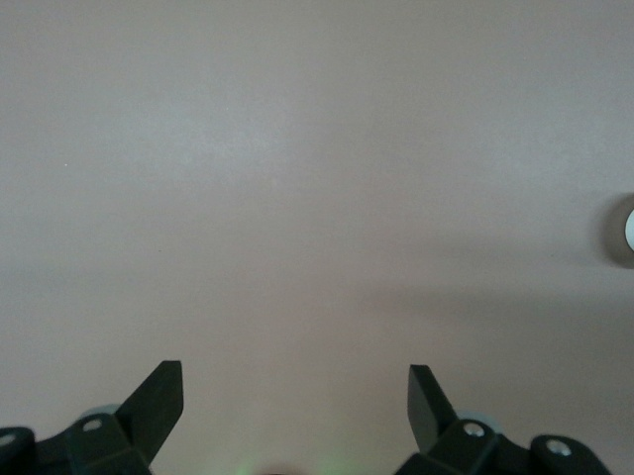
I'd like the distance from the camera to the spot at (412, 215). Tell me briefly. Estimated at 607 mm.
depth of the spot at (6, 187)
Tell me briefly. Close to 637 mm.
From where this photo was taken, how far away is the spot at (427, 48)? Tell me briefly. About 574 mm.
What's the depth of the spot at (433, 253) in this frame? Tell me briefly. The depth is 613 mm.
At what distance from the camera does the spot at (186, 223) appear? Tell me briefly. That's 628 mm.
